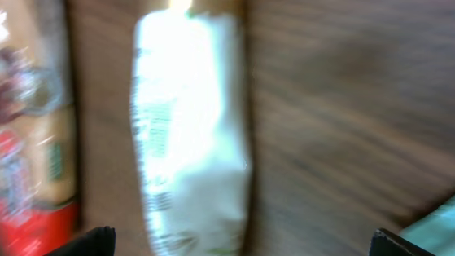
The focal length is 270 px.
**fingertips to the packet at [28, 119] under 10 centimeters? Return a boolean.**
False

